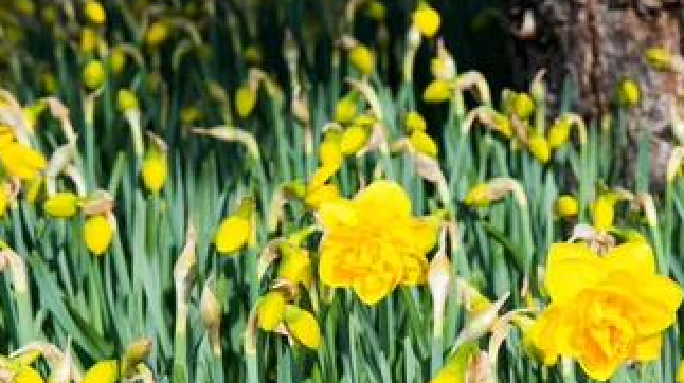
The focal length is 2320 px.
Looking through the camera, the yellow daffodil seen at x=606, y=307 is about 121.5cm away.
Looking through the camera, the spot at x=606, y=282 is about 121.2cm away.
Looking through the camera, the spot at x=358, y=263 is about 139.1cm away.
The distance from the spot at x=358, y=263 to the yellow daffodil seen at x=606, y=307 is 23.3cm.
